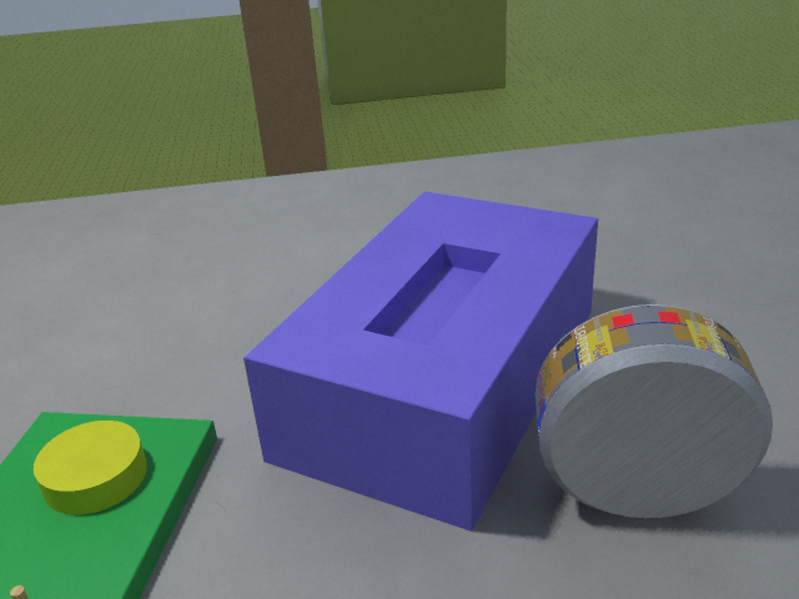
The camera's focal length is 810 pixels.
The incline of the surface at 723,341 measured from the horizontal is 34°.
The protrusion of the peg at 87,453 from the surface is 1.3 cm.
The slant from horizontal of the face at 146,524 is 0°.
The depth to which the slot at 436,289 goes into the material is 1.3 cm.
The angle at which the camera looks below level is 32°.
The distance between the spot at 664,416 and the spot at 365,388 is 11.2 cm.
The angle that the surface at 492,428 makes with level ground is 90°.
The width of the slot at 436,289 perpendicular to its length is 3.1 cm.
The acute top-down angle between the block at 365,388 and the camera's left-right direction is 63°.
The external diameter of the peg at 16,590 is 0.4 cm.
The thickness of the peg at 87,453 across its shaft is 4.3 cm.
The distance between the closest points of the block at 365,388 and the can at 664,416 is 1.1 cm.
